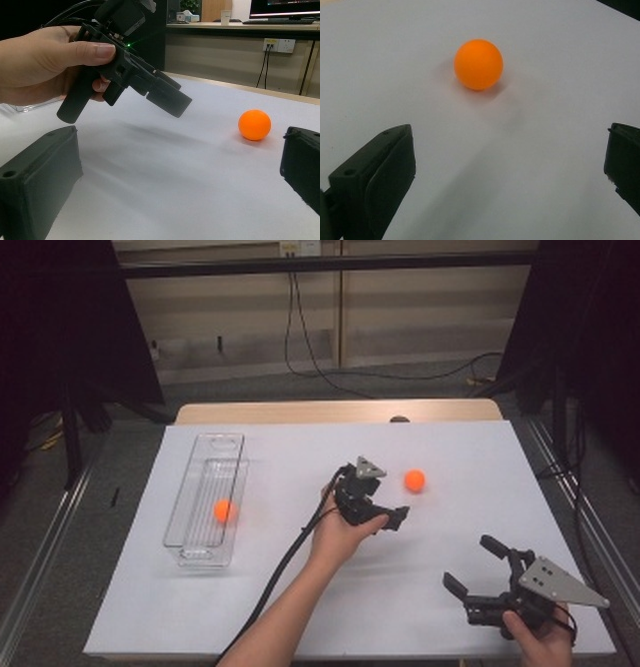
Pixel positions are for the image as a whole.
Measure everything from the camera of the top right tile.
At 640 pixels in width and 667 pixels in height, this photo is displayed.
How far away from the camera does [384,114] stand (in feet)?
0.57

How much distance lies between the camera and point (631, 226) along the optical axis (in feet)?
0.48

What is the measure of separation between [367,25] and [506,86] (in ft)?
0.50

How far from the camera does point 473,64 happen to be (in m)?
0.17

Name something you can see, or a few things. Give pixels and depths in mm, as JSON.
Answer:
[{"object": "orange ball", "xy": [478, 64], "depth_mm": 172}]

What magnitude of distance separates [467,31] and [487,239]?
199 millimetres

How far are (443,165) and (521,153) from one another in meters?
0.06

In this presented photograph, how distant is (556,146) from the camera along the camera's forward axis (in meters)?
0.17

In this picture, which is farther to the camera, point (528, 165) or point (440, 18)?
point (440, 18)

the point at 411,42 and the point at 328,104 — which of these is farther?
the point at 411,42

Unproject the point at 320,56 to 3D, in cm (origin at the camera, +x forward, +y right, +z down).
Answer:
(19.9, -13.5, -5.4)

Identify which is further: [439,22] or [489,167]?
[439,22]

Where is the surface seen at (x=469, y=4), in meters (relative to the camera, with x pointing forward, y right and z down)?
(0.276, -0.013, -0.138)

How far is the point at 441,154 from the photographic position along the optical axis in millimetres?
159

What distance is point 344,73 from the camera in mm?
192

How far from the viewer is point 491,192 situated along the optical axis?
0.15 meters

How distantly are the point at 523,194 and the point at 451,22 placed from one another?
7.62 inches

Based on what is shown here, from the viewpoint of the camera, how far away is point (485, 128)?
176 millimetres
